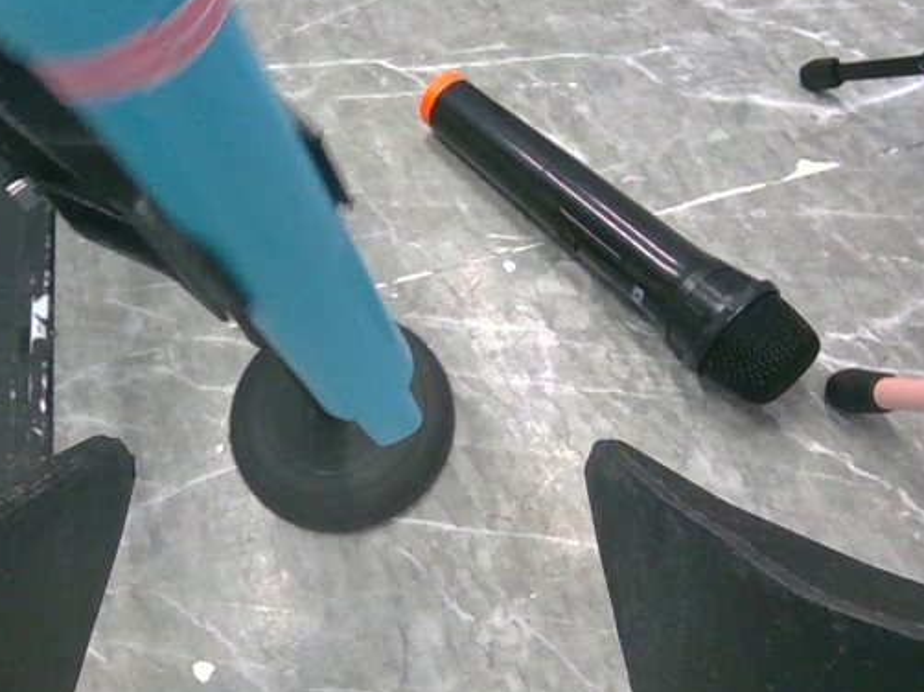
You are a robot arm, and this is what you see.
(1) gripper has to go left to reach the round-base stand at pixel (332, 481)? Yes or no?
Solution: Yes
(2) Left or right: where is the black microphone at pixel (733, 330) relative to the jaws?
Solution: Right
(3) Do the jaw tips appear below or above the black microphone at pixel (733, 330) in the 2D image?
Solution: Below
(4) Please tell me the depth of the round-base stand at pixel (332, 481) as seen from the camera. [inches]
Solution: 14.4 inches
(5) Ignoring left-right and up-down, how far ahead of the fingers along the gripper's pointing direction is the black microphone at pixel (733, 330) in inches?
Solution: 5.5 inches
